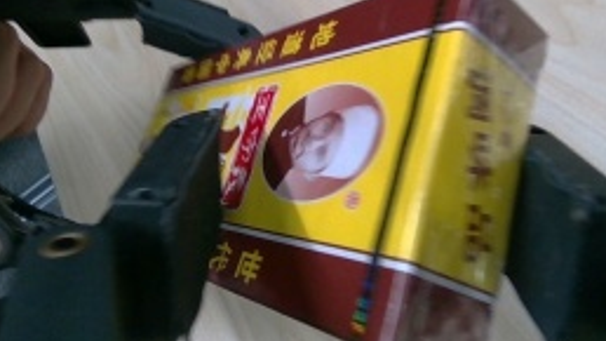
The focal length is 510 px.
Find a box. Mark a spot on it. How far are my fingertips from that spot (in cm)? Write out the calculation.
Where the fingertips would meet: pixel (340, 140), depth ≈ 11.2 cm
Box: pixel (374, 99), depth ≈ 8.0 cm
Ahead = object depth - fingertip depth = 8.0 - 11.2 = -3.2 cm
Right of the fingertips ≈ 0.3 cm
Down from the fingertips ≈ -0.8 cm
Total distance = sqrt(ahead^2 + right^2 + down^2) = sqrt((-3.2)^2 + 0.3^2 + (-0.8)^2) = 3.3 cm
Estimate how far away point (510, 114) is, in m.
0.080
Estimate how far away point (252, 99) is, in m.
0.127
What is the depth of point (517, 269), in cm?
8.5
